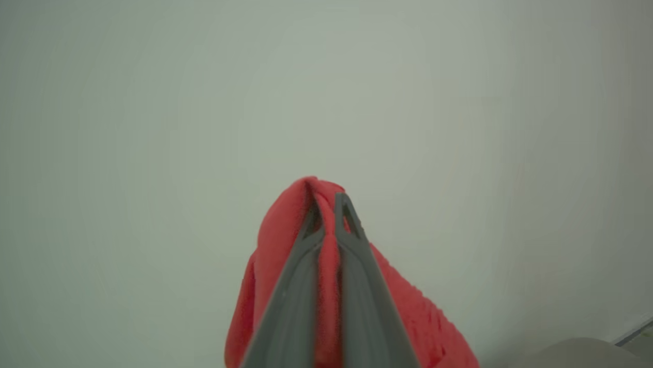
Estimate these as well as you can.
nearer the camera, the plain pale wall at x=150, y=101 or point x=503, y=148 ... The plain pale wall at x=150, y=101.
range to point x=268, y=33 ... 15.3 in.
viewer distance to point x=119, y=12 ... 13.2 in.
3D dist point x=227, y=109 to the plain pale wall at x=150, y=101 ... 4.1 in.
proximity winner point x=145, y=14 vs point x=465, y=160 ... Point x=145, y=14.
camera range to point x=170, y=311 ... 14.3 in.
